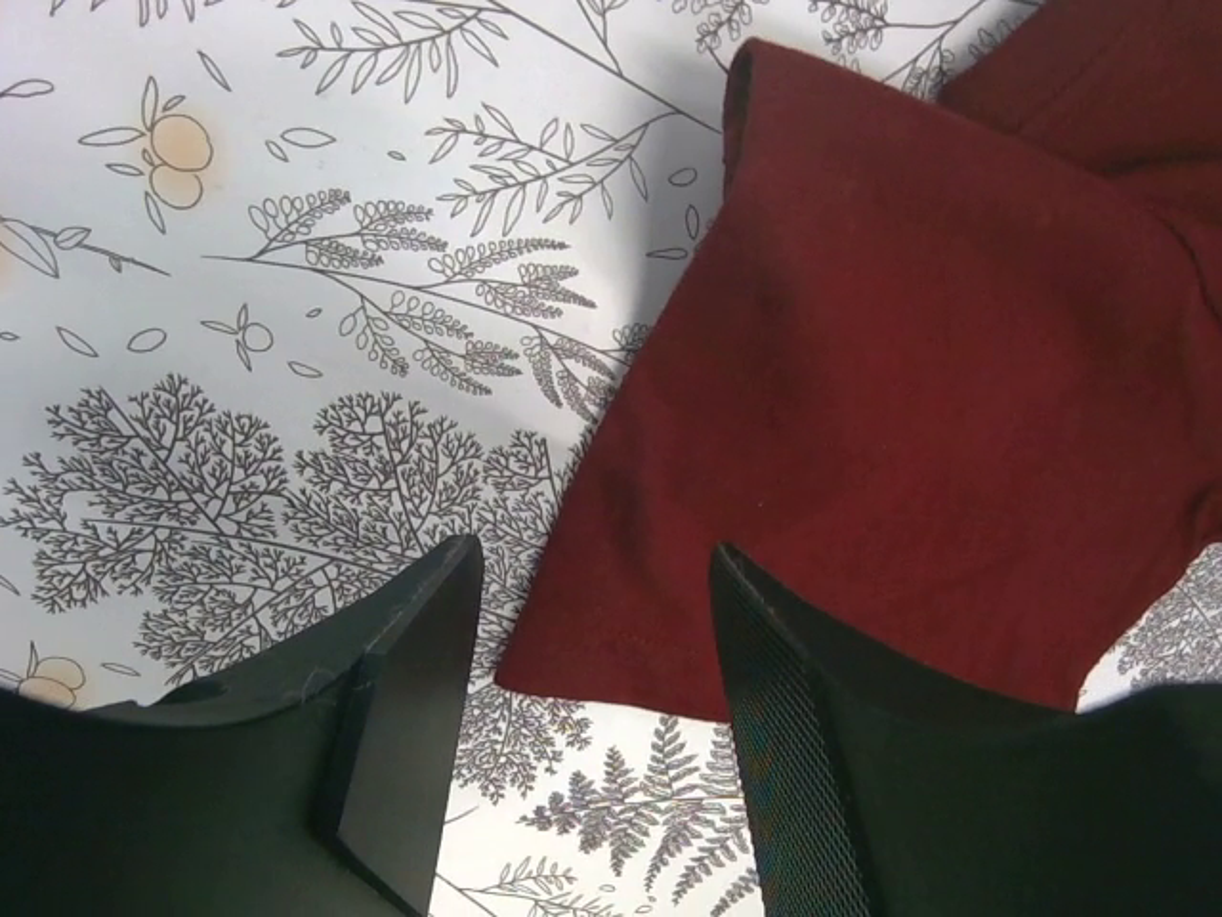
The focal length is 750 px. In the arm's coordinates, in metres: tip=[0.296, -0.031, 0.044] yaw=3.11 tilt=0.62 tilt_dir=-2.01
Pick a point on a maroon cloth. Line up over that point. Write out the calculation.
Maroon cloth: pixel (923, 381)
Spot straight below the gripper: (557, 506)
Error right in the picture ≈ 0.085 m
Error up in the picture ≈ 0.029 m
Picture right, in the arm's axes = (cos(yaw), sin(yaw)) = (cos(3.11), sin(3.11)) = (-1.000, 0.032)
Picture up, in the arm's axes = (-sin(yaw), cos(yaw)) = (-0.032, -1.000)
Move = error right × picture right + error up × picture up = 0.085 × (-1.000, 0.032) + 0.029 × (-0.032, -1.000) = (-0.086, -0.026) m
New position = tip + move = (0.296, -0.031) + (-0.086, -0.026) = (0.210, -0.057) m
Distance to move = √((-0.086)² + (-0.026)²) = 0.090 m
Lined up before moving (within 0.02 m)? 0.090 ≥ 0.02, so no
